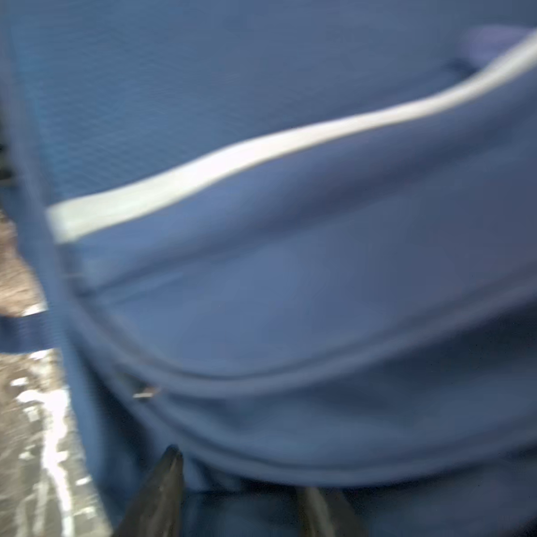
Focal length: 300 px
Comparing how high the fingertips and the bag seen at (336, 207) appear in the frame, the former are lower.
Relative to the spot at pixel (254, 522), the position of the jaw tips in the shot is higher.
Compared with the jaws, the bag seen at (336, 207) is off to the right.
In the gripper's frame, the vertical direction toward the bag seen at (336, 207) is up.
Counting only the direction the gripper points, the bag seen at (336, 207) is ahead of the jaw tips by 0.8 centimetres.
